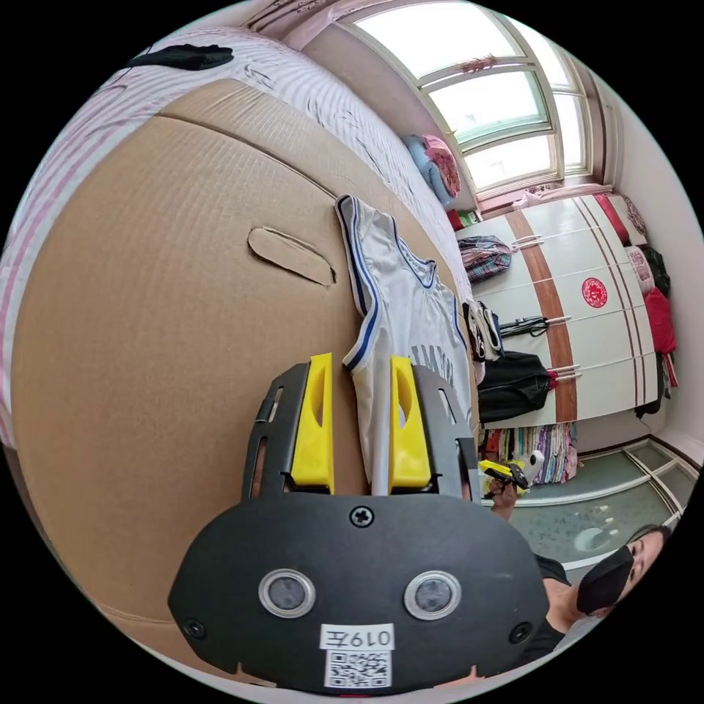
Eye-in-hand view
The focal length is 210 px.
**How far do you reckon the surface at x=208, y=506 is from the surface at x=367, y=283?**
I get 0.234m.

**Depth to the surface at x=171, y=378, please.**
Roughly 0.090m.

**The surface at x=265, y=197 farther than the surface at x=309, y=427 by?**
The surface at x=265, y=197 is farther by 0.077m.

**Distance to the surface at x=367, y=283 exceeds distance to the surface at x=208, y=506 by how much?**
Around 0.125m, I think.

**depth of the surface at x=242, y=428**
The camera is 0.118m from the surface at x=242, y=428.

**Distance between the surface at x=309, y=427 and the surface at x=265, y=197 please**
~0.210m

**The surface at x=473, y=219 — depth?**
About 1.911m from the camera.

